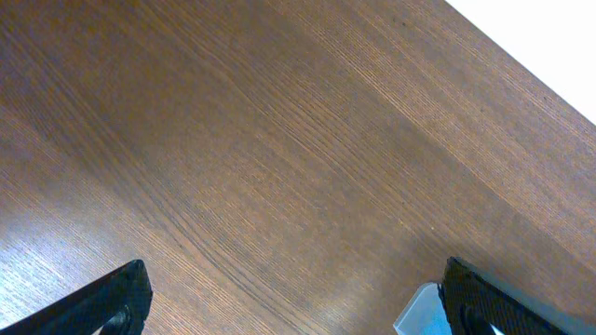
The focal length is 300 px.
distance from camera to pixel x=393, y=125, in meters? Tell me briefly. The distance between the lens and pixel x=393, y=125 is 0.350 meters.
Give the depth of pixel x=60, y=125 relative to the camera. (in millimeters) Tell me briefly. The distance between the lens and pixel x=60, y=125 is 326 millimeters.
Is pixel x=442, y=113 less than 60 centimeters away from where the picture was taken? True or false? true
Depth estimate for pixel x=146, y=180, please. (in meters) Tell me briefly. The camera sees pixel x=146, y=180 at a depth of 0.328 meters.
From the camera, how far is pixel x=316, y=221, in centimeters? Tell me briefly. In this image, the depth of pixel x=316, y=221 is roughly 33.6 centimeters.
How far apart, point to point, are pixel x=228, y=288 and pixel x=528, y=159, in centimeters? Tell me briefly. The vector from pixel x=228, y=288 to pixel x=528, y=159 has a length of 37.9 centimeters.
